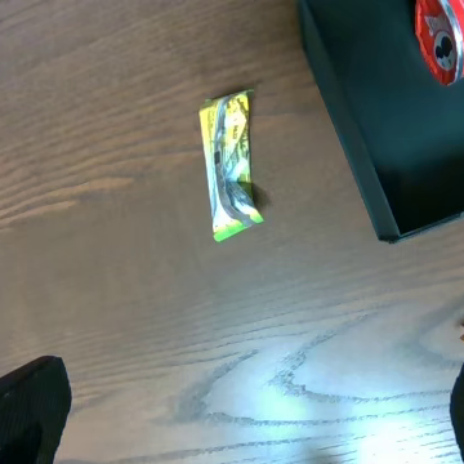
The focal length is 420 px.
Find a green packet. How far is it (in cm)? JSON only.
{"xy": [223, 111], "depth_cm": 34.3}
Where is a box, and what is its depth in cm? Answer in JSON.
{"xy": [455, 146], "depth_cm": 34.0}
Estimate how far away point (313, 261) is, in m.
0.361
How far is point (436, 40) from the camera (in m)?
0.317
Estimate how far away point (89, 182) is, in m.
0.398
